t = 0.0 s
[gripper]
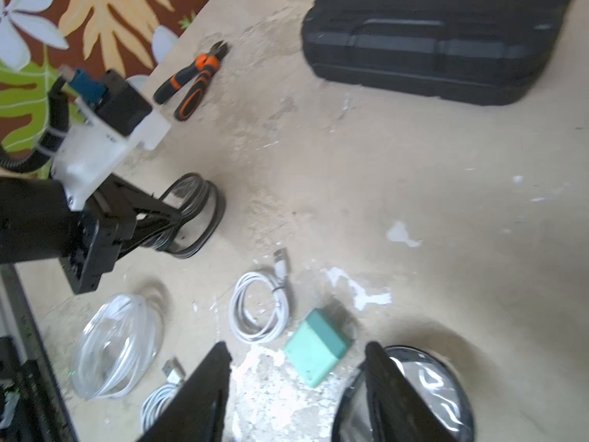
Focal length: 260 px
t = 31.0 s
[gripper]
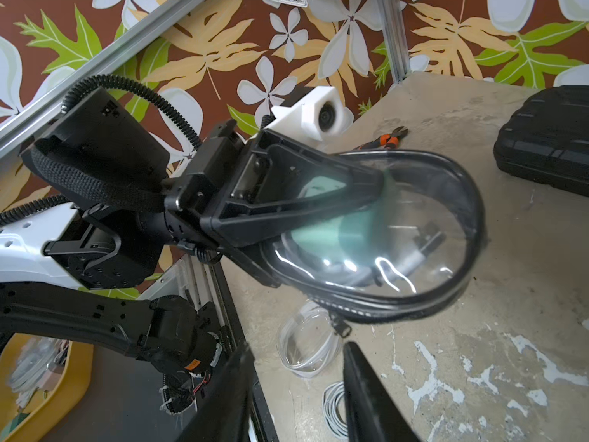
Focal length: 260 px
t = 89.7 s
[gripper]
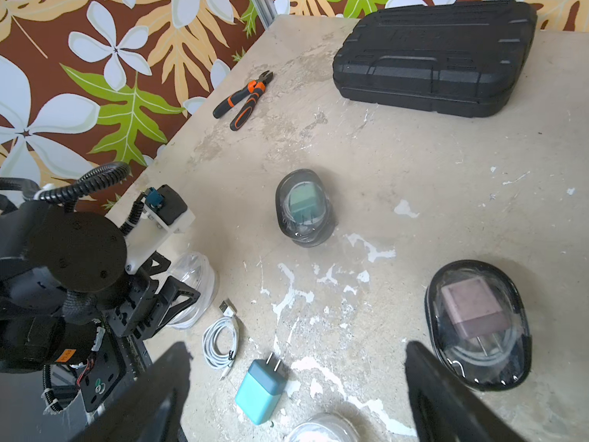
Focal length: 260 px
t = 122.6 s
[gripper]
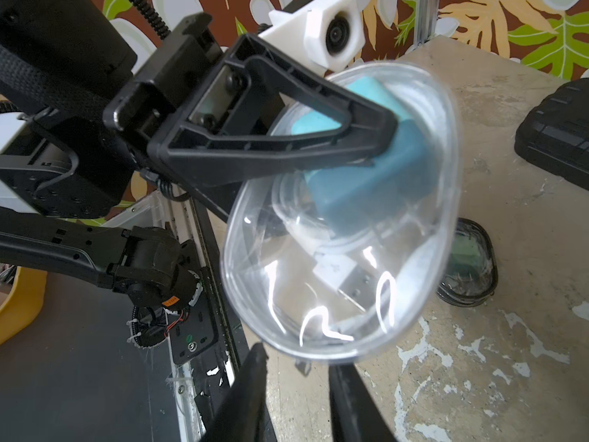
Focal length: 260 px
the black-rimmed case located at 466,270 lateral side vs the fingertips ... right
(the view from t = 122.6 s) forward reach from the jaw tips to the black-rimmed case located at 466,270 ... 19.9 cm
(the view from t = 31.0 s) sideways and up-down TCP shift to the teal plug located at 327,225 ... 1.4 cm to the right / 2.5 cm up
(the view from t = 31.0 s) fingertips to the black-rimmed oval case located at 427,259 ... 6.1 cm
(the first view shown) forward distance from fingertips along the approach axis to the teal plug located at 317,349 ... 8.5 cm
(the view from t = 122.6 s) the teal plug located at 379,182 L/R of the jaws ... right
